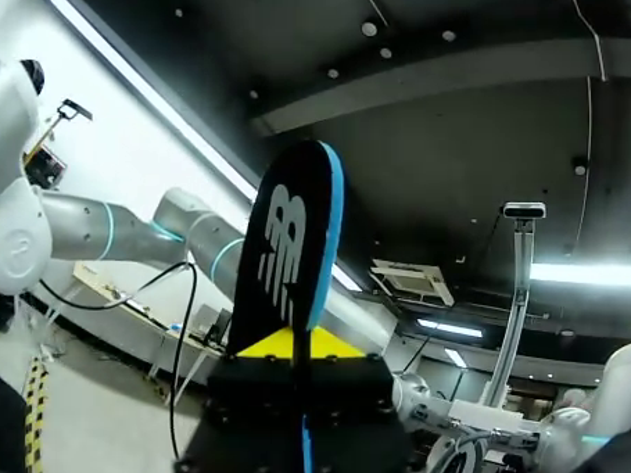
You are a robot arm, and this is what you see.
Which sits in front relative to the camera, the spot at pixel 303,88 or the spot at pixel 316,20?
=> the spot at pixel 316,20
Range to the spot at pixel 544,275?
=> 2.38 m
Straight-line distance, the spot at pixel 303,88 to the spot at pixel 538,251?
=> 3.22 m
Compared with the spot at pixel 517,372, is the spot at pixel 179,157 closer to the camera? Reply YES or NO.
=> YES
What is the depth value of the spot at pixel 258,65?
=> 2.55 m
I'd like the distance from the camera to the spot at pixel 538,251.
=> 2.76 m
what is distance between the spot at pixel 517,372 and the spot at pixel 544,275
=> 3.53 m
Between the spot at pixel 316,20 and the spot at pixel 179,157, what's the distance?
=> 2.02 m
